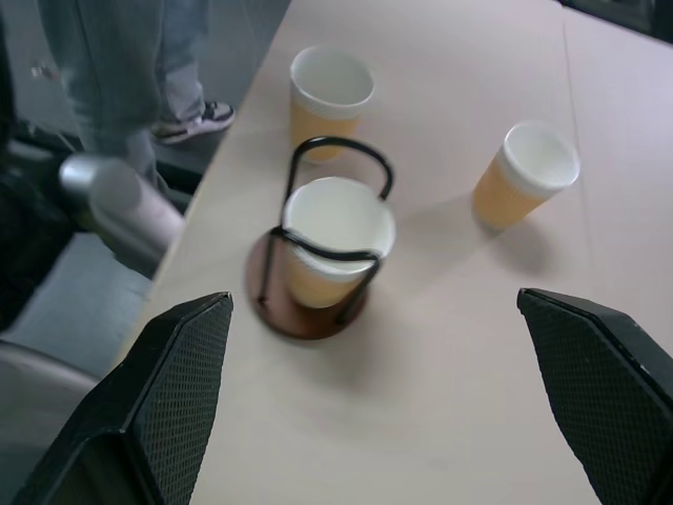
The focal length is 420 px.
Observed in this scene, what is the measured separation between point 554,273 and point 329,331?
0.813 feet

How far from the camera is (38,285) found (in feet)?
1.348

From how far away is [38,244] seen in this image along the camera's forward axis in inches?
15.84

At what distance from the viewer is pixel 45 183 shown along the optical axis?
1.386ft

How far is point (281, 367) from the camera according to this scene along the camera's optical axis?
314mm

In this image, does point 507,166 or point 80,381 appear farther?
point 80,381

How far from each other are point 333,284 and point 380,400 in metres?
0.113

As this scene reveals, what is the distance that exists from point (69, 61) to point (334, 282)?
2.402 feet

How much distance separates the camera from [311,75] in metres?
0.369

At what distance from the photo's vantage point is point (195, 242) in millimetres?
346

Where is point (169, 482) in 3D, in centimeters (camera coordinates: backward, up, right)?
(-6.7, -3.8, -2.6)

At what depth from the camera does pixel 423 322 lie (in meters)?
0.357

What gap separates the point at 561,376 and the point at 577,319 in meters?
0.016

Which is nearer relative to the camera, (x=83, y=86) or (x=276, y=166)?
(x=276, y=166)

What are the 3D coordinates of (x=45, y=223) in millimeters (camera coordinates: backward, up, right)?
(-411, 29, -286)

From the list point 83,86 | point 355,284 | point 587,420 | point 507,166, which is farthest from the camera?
point 83,86

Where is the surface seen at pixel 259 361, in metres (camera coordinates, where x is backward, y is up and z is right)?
(-0.312, -0.082, -0.054)

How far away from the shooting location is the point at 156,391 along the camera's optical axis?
6.4 cm

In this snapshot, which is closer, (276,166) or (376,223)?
(376,223)

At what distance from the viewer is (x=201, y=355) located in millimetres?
83

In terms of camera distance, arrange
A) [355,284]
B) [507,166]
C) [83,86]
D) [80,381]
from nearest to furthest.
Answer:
[355,284] → [507,166] → [80,381] → [83,86]

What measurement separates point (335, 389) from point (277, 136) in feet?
0.823

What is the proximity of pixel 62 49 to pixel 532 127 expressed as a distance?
2.470ft
